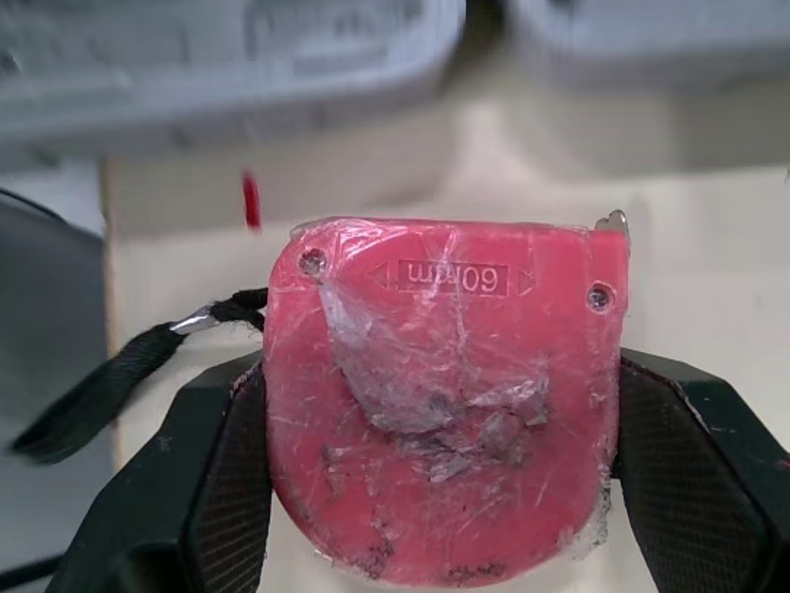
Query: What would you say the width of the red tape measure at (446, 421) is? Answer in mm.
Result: About 54 millimetres, judging by the image.
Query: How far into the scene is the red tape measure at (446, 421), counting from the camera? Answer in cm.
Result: The red tape measure at (446, 421) sits about 8.5 centimetres away.
